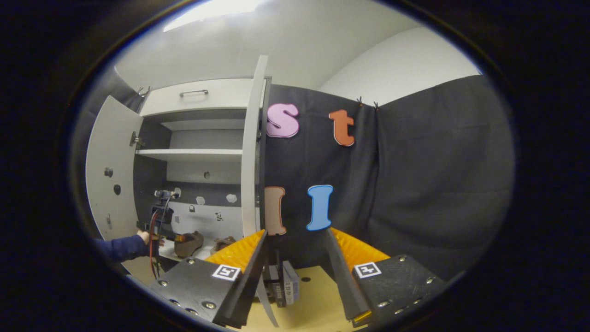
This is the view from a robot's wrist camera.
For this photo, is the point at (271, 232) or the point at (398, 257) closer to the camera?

The point at (398, 257).

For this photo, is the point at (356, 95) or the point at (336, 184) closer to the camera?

The point at (336, 184).

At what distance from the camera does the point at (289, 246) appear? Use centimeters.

71.3 centimeters.

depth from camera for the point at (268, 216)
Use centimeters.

69.0 centimeters.

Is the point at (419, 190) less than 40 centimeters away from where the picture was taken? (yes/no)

No.

